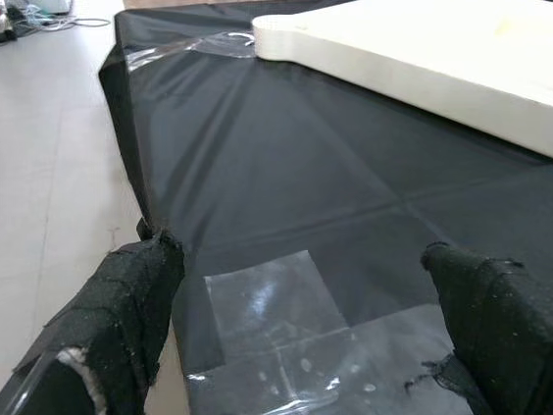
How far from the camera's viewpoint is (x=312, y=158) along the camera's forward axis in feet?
0.867

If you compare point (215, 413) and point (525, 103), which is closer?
point (215, 413)

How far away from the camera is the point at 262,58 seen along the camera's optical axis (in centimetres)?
40.4

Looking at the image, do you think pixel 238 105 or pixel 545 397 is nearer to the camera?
pixel 545 397

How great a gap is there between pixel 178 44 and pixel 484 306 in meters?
0.438

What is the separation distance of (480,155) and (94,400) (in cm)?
27.4

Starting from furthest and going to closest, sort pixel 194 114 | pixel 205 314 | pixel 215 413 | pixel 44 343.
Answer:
1. pixel 194 114
2. pixel 205 314
3. pixel 215 413
4. pixel 44 343

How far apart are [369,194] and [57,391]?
0.199m

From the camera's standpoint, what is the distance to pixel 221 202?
227mm

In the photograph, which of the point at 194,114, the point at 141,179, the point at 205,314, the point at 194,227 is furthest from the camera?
the point at 194,114

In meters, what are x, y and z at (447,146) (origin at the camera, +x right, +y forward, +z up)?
(0.121, 0.278, 0.043)

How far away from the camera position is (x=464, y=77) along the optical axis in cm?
28.3

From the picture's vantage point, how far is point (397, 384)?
0.144m

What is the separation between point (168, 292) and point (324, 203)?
146 mm

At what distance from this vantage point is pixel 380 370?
0.148 meters

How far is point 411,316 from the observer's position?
0.167 meters

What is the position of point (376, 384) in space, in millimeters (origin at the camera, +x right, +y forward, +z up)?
(36, 144, -64)

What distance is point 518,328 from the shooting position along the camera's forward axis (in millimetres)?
68

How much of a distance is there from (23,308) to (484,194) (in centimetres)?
99.7

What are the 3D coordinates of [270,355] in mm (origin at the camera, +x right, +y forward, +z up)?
(-2, 154, -57)

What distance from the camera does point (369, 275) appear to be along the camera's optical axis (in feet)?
0.610
